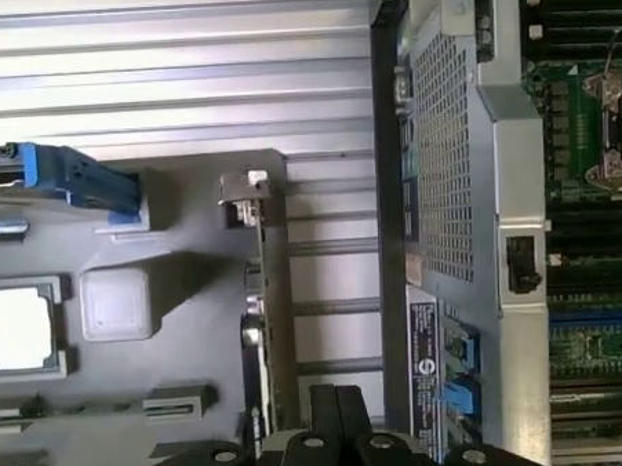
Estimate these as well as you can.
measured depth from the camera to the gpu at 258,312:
27.7 centimetres
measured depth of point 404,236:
33.6 centimetres
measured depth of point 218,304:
34.9 centimetres
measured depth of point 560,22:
33.3 centimetres
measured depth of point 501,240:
18.7 centimetres
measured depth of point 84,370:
34.2 centimetres
